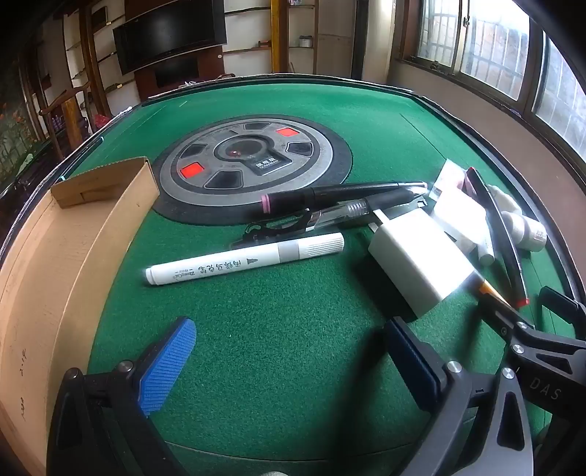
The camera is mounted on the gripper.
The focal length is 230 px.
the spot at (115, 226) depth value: 13.6 cm
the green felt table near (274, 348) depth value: 11.7 cm
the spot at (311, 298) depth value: 13.5 cm
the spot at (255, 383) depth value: 10.5 cm
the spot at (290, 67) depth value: 161.2 cm
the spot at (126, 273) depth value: 14.3 cm
